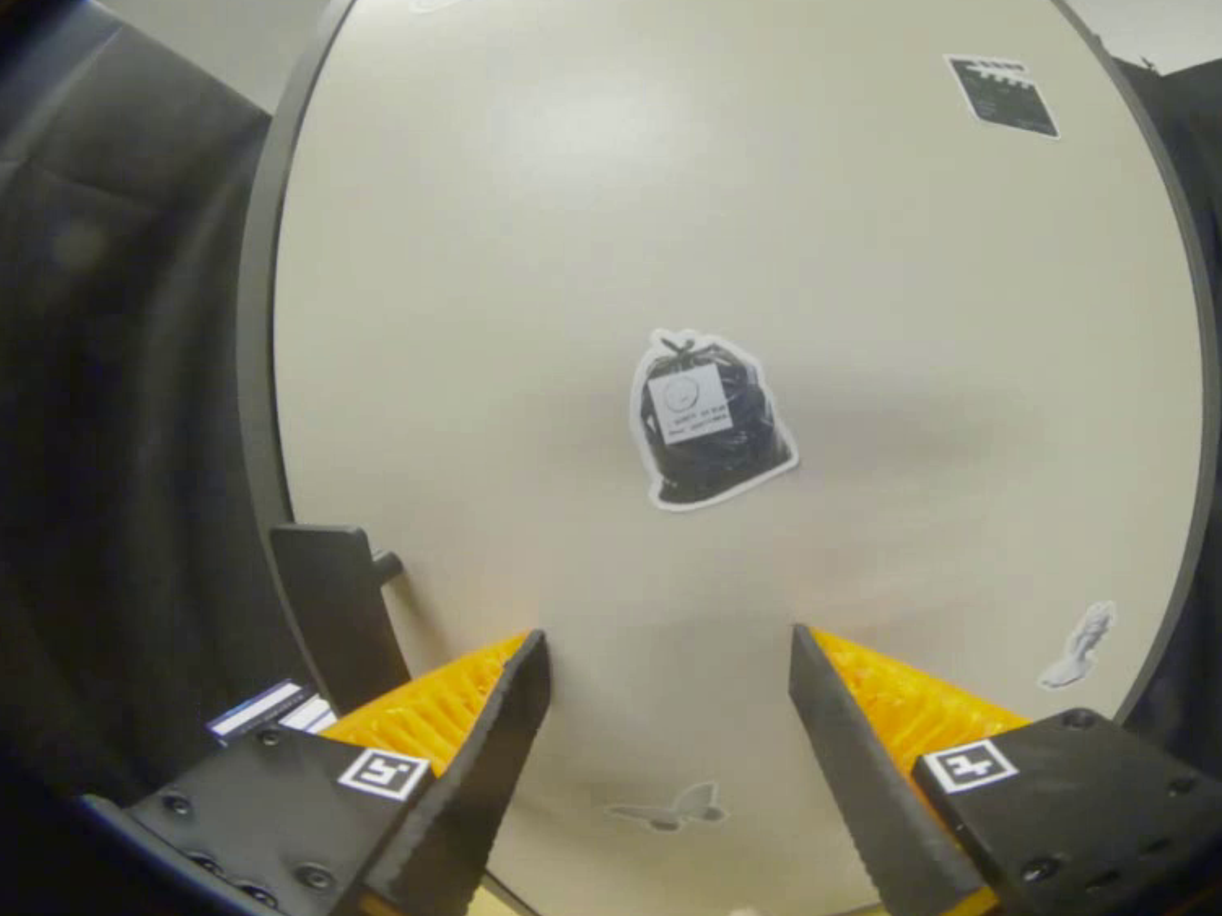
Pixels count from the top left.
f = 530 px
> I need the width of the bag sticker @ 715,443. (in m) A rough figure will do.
0.04 m
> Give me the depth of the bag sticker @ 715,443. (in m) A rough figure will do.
0.15 m
